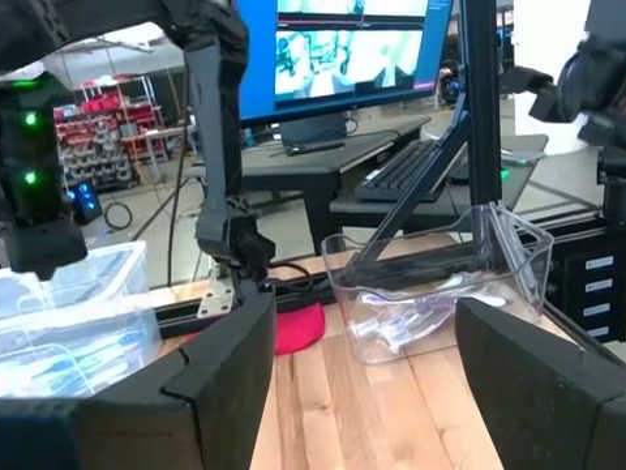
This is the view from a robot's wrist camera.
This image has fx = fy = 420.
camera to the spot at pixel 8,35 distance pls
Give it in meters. Looks like 0.356 meters.
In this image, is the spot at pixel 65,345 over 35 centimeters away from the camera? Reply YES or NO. YES.
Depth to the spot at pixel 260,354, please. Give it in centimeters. I'd estimate 9.0 centimeters.
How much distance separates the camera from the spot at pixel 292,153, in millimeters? Estimated at 1065 millimeters.
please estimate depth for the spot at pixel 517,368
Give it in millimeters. 76 millimeters or so.
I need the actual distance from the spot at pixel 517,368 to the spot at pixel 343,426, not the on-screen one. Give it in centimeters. 36.4 centimeters
